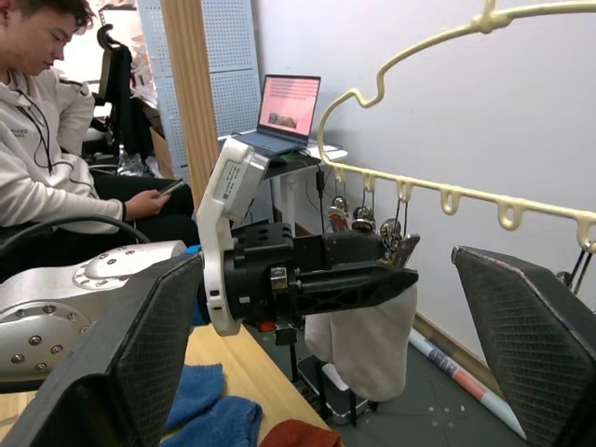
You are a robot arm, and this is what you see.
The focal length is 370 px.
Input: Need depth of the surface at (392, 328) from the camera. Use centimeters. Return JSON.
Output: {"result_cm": 26.9}
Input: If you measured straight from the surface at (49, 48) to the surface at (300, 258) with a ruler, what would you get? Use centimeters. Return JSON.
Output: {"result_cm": 97.6}
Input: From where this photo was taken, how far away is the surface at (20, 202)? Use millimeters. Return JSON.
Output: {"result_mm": 836}
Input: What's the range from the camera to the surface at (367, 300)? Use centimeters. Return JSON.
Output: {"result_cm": 21.4}
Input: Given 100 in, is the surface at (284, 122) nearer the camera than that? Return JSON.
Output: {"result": true}
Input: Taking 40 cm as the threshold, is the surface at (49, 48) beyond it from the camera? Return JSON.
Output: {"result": true}
